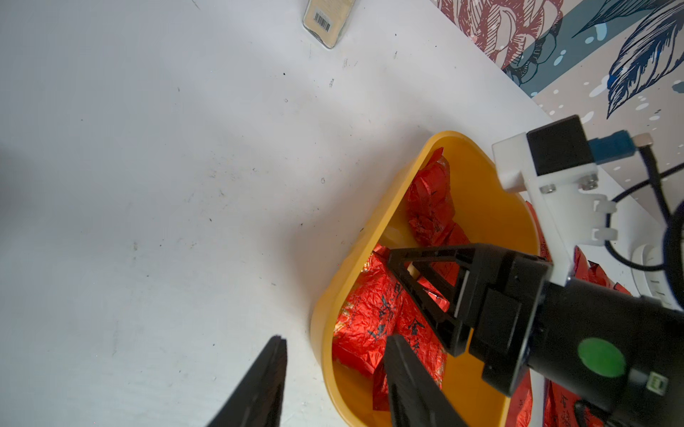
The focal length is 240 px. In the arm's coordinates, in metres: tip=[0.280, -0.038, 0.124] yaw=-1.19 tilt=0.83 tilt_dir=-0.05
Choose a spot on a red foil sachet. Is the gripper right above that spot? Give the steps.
Red foil sachet: at (367, 319)
Going straight down, the gripper lands at: (280, 311)
Gap right in the picture ≈ 0.061 m
Gap up in the picture ≈ -0.005 m
Picture right, in the arm's axes = (cos(yaw), sin(yaw)) = (cos(-1.19), sin(-1.19)) = (0.372, -0.928)
Picture up, in the arm's axes = (-sin(yaw), cos(yaw)) = (0.928, 0.372)
Move = gap right × picture right + gap up × picture up = 0.061 × (0.372, -0.928) + (-0.005) × (0.928, 0.372) = (0.018, -0.058) m
Target = tip + move = (0.280, -0.038) + (0.018, -0.058) = (0.298, -0.096) m
Length of the move = √(0.018² + (-0.058)²) = 0.061 m
Lined up (within 0.02 m)? 0.061 ≥ 0.02, so no
